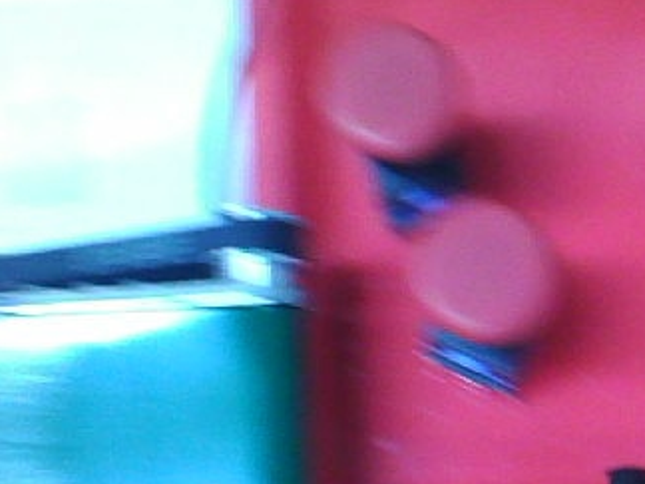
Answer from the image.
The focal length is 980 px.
3.6 inches of clearance, enough for the red button at pixel (484, 269)?
yes
Depth of the red button at pixel (484, 269) from the viewer? Report lengths in inches.
Close to 10.0 inches.
